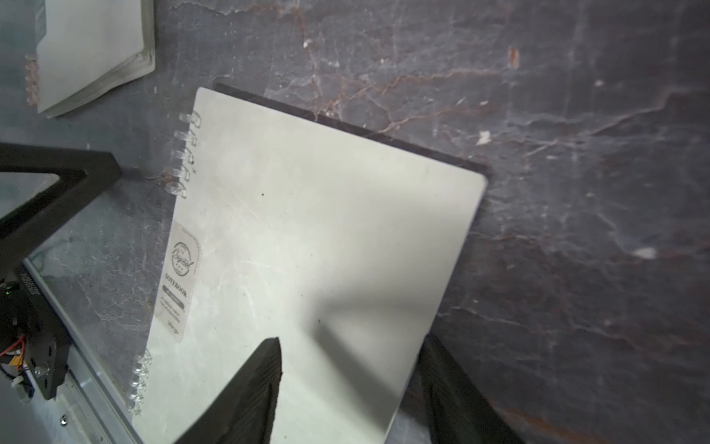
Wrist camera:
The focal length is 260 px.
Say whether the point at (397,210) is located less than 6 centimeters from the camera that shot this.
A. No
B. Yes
A.

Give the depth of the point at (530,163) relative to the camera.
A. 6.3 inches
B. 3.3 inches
B.

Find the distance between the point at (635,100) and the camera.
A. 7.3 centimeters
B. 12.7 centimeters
A.

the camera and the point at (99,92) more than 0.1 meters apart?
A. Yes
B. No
A.

